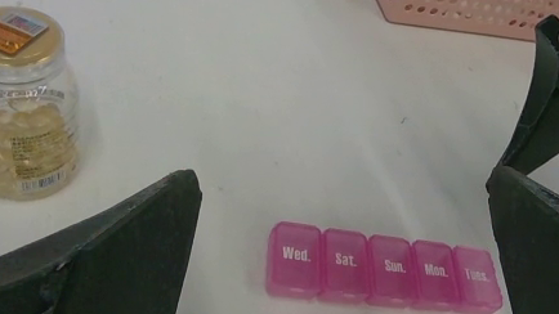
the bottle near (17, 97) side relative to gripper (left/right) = left
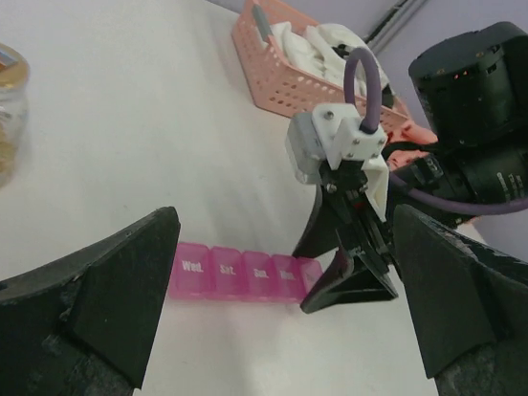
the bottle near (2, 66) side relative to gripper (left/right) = left
